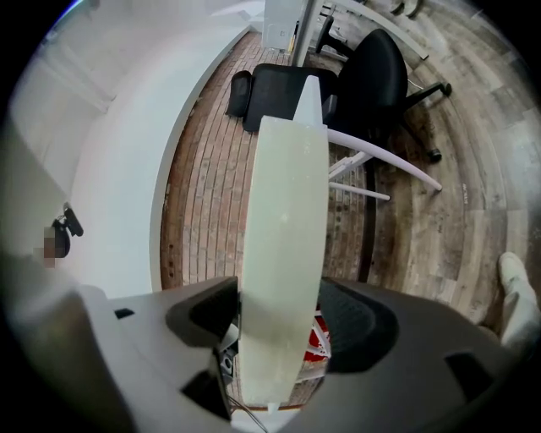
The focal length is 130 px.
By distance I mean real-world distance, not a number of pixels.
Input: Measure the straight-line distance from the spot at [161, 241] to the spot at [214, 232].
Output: 399 mm.
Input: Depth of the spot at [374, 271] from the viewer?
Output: 649 mm.
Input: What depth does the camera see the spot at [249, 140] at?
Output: 745 mm.
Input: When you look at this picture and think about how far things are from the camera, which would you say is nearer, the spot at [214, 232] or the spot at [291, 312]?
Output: The spot at [291, 312].
